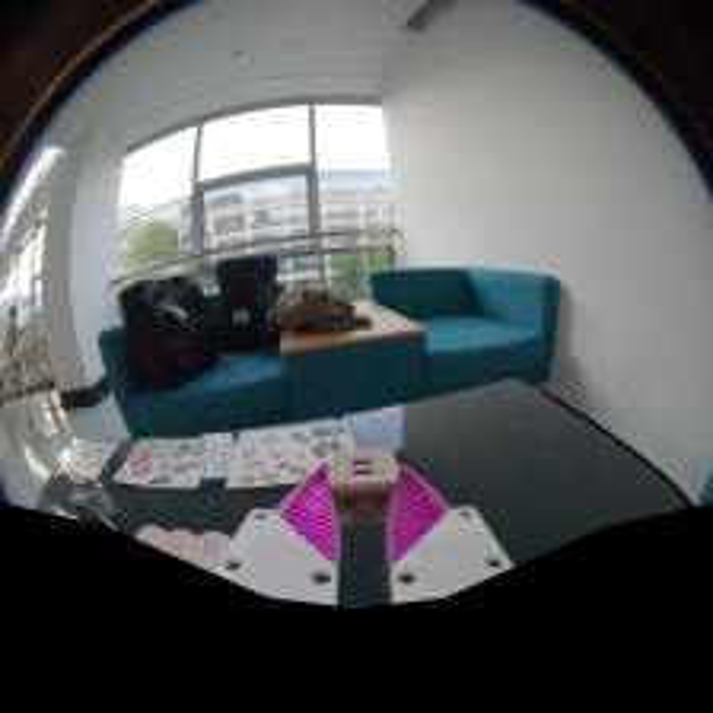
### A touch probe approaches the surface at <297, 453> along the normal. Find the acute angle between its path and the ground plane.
89 degrees.

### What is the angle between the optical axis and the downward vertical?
71 degrees.

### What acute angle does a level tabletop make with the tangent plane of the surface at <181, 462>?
0 degrees.

